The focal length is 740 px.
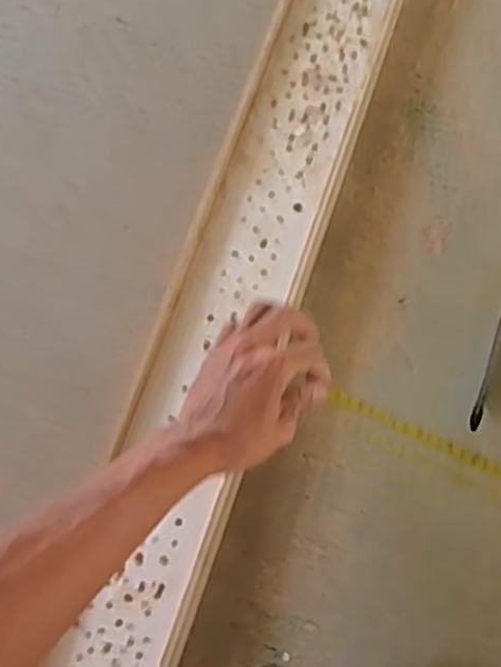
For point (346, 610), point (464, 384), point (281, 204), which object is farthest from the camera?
point (281, 204)

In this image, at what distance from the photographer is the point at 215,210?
27.70 inches

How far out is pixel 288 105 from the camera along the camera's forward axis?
0.743m

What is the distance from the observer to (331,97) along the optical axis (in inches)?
29.30

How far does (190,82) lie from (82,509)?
49.4 centimetres

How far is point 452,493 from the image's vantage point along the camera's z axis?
577mm

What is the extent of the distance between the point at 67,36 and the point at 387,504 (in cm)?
58.1

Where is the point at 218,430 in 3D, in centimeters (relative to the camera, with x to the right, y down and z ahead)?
(-2.1, 7.0, 51.0)

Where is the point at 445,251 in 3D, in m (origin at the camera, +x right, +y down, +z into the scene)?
(0.184, -0.073, 0.691)

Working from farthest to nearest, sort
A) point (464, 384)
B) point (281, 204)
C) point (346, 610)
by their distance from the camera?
point (281, 204)
point (464, 384)
point (346, 610)

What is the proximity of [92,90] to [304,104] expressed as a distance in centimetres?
22.0

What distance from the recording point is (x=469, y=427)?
2.040 ft

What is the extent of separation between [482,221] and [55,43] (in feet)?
1.558

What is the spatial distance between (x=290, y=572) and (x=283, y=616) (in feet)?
0.119

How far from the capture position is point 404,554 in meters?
0.580

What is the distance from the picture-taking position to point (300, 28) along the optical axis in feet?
2.540

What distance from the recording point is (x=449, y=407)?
2.070ft

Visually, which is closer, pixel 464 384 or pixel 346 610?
pixel 346 610

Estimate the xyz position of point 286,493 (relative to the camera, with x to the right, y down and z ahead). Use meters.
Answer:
(0.032, 0.141, 0.623)

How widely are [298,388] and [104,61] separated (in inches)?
17.28

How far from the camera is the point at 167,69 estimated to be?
79.8cm

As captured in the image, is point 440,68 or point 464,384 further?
point 440,68

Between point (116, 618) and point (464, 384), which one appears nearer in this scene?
point (116, 618)
